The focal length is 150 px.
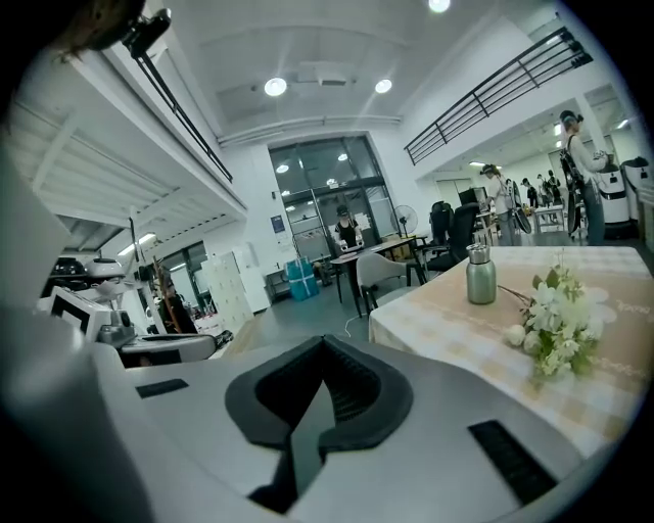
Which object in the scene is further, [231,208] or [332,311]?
[231,208]

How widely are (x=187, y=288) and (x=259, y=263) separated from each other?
2.545m

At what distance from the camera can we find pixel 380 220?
15.686 feet

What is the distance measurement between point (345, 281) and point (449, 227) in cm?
243.4

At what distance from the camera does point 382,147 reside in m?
4.463

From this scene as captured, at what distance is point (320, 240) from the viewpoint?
4.394m

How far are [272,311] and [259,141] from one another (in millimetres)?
4765

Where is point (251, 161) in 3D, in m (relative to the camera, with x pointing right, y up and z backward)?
(-2.082, 2.808, -3.727)

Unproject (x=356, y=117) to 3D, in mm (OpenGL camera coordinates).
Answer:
(1024, 4665, -3937)

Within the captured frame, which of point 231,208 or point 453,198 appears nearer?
point 231,208

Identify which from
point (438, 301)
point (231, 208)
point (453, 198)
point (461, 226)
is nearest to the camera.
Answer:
point (438, 301)

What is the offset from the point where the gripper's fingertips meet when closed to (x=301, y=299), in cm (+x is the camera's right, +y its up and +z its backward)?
(-49.3, -81.5, -317.6)

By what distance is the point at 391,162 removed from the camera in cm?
453.5

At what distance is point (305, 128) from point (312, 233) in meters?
3.404

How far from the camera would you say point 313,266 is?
387.9 centimetres

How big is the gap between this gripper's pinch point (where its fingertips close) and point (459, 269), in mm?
643

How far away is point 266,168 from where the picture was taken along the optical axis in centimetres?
383.0

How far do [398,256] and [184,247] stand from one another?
634.5 centimetres

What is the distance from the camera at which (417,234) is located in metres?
4.759

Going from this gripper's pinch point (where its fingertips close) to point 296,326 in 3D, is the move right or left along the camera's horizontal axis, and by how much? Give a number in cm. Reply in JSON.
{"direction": "left", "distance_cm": 40.7}

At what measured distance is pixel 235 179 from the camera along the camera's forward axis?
366.1 centimetres

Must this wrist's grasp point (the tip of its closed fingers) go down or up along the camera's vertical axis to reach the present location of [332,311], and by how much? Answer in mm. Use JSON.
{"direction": "down", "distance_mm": 716}

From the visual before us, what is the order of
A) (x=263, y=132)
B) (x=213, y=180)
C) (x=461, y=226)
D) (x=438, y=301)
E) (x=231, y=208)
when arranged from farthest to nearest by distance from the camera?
(x=263, y=132)
(x=231, y=208)
(x=213, y=180)
(x=461, y=226)
(x=438, y=301)

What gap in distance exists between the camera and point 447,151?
10.435 feet

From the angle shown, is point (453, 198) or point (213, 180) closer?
point (213, 180)

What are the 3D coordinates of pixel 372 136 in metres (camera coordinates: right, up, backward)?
(1.654, 4.308, -4.387)

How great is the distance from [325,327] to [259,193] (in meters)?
3.771
